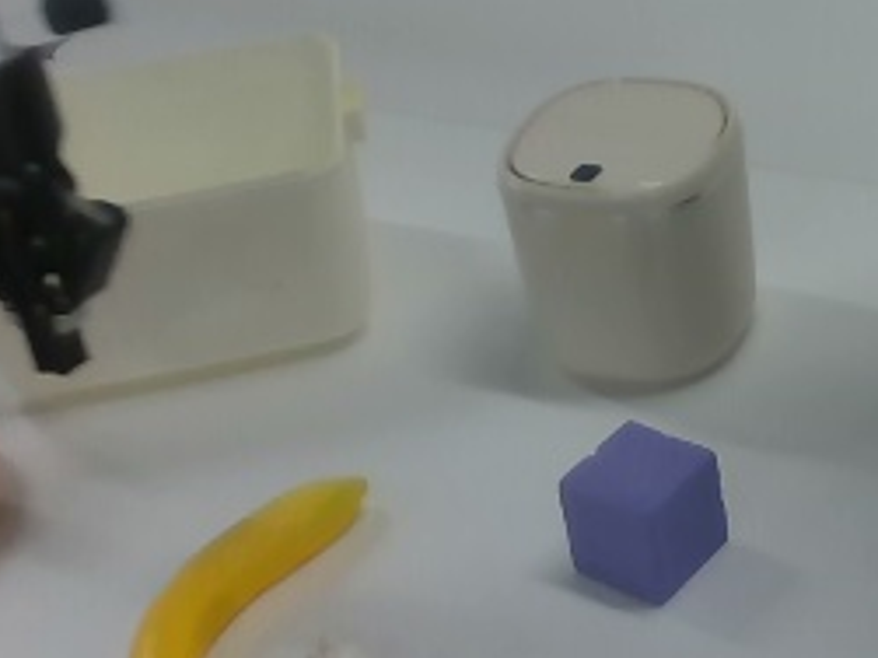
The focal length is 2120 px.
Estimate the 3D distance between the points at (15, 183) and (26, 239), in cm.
3.0
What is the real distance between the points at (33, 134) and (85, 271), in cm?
7.4
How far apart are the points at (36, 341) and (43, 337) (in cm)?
0.5
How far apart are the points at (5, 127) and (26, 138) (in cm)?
1.2
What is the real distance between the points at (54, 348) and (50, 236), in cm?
6.8
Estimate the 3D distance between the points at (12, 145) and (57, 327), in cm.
11.4
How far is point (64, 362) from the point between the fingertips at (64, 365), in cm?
1.7
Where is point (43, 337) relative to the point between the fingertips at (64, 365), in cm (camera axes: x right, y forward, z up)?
-0.9, -0.8, 1.5
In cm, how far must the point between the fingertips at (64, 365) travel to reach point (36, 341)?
2.2
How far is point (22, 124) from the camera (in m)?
1.051
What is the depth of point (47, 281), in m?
1.098
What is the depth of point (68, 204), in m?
1.073
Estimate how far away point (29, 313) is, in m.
1.122
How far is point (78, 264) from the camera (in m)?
1.079
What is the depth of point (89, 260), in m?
1.075
